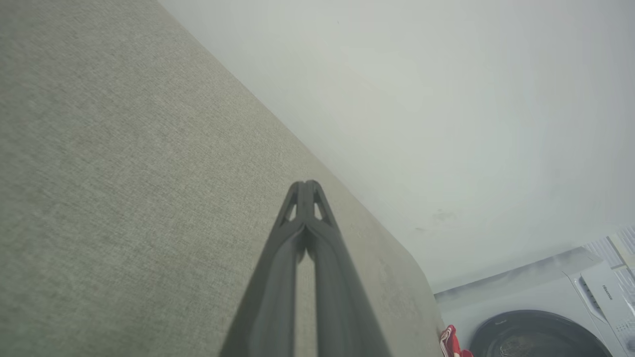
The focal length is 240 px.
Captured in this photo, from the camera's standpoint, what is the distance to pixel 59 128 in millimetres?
145

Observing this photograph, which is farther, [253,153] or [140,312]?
[253,153]

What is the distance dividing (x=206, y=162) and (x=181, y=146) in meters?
0.025

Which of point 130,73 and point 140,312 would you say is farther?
point 130,73

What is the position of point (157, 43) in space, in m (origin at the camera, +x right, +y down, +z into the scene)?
(-0.177, -0.141, 0.264)

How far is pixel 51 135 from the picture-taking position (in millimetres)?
140

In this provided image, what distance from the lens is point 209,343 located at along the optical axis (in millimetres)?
154

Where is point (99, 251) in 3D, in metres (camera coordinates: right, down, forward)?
(-0.123, 0.046, 0.133)

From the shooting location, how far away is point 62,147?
14.2 centimetres

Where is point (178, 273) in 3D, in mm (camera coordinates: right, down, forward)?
(-92, 69, 160)

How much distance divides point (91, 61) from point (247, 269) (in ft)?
0.689

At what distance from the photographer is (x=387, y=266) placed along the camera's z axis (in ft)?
1.390

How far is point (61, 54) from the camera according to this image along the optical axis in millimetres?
170

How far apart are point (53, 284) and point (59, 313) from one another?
0.047 ft

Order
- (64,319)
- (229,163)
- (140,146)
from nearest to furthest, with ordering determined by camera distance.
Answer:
(64,319), (140,146), (229,163)

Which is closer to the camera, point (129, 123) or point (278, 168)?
point (129, 123)

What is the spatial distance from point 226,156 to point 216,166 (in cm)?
2.2

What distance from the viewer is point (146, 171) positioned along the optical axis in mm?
177

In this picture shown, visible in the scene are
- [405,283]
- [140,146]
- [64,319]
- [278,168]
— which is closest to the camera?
[64,319]

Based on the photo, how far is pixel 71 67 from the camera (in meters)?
0.171

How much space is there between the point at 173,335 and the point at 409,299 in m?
0.398

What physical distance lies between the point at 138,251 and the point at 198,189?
0.218 ft

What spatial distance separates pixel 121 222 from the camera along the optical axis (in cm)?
14.8
